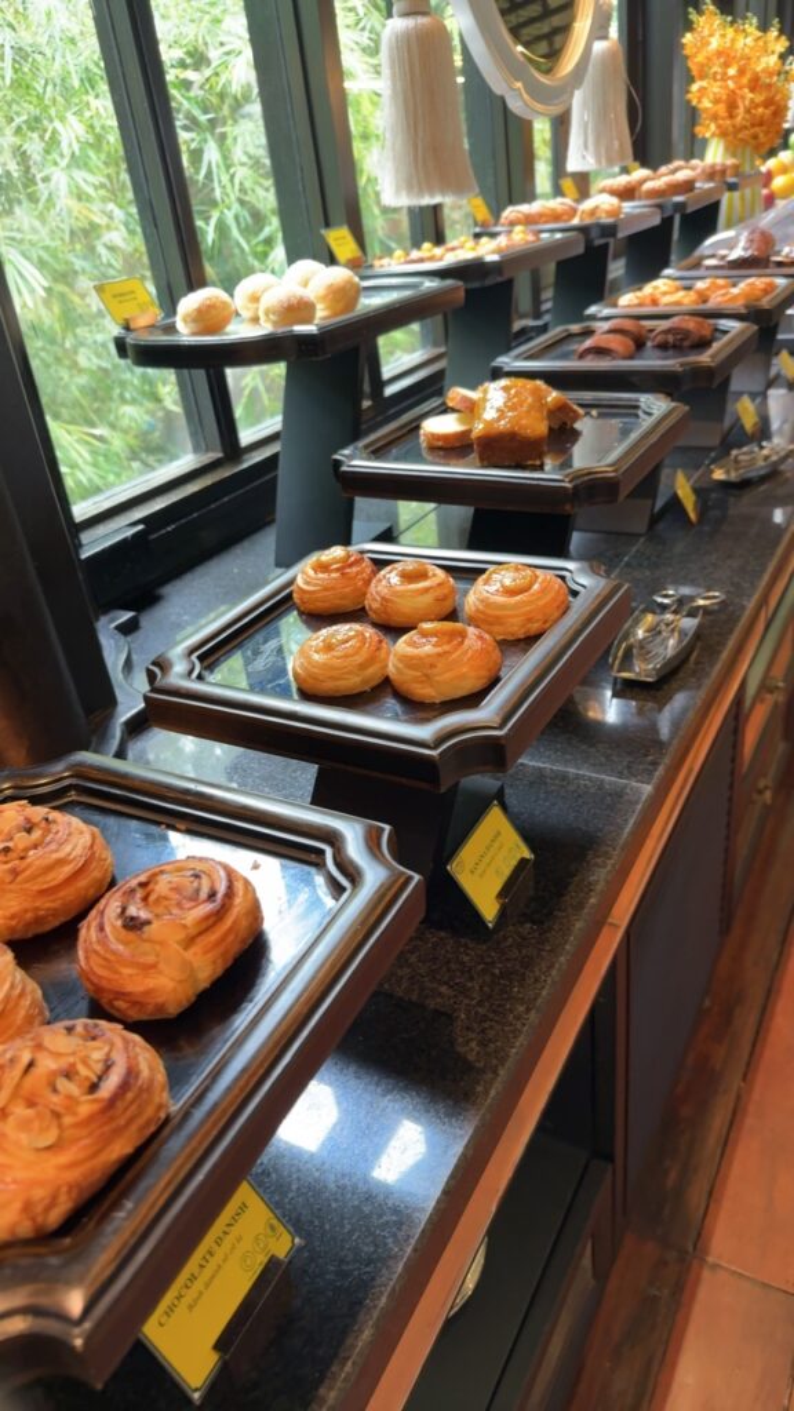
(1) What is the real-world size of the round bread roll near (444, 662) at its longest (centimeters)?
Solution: ~8.1 centimetres
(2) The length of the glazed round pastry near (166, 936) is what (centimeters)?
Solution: ~10.9 centimetres
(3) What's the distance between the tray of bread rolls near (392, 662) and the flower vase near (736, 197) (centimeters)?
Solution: ~230.8 centimetres
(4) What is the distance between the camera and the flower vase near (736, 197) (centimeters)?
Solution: ~297.9 centimetres
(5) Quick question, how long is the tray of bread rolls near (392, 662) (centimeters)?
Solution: ~35.2 centimetres
